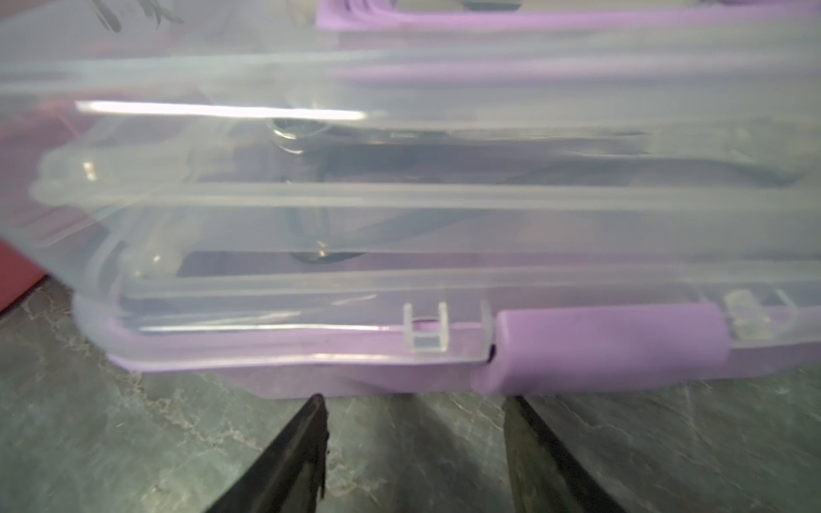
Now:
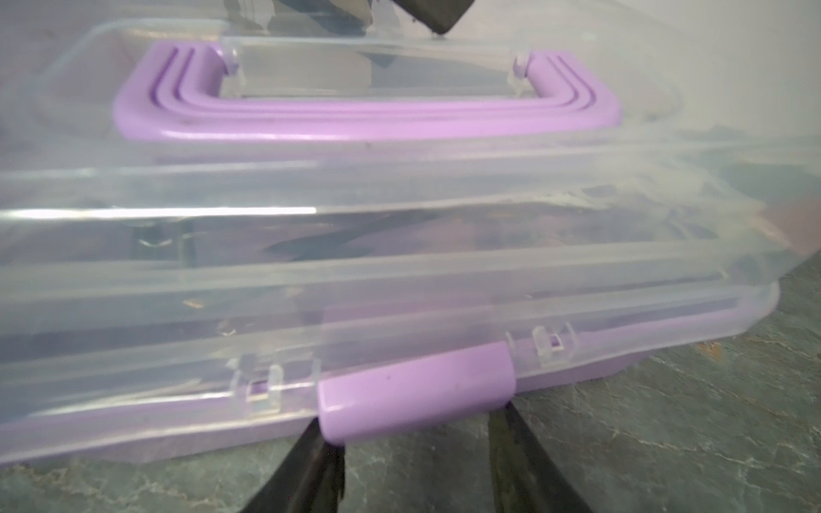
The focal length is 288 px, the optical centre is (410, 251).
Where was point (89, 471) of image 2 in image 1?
[187, 407]
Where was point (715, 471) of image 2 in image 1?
out of view
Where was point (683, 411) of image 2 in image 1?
out of view
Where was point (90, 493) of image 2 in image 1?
[187, 427]
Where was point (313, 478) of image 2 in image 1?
on the gripper
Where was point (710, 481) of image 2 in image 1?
out of view
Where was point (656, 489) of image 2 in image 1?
out of view
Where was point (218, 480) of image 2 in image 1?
hidden
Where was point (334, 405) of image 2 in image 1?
moved
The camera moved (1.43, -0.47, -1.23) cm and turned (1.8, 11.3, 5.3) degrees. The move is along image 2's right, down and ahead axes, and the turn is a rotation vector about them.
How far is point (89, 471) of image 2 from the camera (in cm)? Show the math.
Match in image 1: (187, 407)
Lens distortion: small, but non-square pixels can throw off triangulation
Estimated depth ≈ 12.2 cm
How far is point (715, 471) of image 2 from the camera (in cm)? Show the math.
Match in image 1: out of view, so can't triangulate
Estimated depth ≈ 13.5 cm
